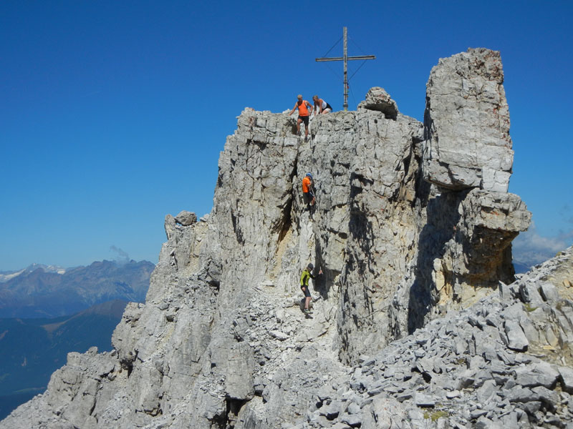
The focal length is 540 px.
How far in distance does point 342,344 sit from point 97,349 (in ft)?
103

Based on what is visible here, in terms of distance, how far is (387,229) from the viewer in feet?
79.2

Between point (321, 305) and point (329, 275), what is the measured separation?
1849 mm

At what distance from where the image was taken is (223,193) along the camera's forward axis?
124 ft

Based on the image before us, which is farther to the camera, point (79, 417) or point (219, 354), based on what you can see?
point (79, 417)

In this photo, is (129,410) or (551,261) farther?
(129,410)

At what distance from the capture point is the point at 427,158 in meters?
18.3

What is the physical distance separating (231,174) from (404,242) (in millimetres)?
15301

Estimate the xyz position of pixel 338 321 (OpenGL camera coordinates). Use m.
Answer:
(2.67, -5.51, -27.61)

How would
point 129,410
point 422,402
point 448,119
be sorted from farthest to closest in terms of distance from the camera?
point 129,410, point 448,119, point 422,402

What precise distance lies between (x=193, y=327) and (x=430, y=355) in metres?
25.9

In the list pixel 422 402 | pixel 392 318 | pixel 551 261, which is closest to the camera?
pixel 422 402

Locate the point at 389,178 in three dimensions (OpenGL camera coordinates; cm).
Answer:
(462, 163, -2414)

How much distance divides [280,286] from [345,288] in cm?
599

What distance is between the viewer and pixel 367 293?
24.5 m

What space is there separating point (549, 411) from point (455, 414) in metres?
1.70

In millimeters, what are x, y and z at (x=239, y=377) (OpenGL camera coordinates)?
(-2494, -8664, -28531)

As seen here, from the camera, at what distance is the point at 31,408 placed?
48.9 metres

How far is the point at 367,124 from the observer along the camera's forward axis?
81.4 ft

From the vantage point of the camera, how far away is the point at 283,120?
3416 centimetres

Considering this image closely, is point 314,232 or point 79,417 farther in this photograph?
point 79,417

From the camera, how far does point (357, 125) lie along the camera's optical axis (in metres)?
27.1

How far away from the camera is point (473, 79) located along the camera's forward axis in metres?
18.2
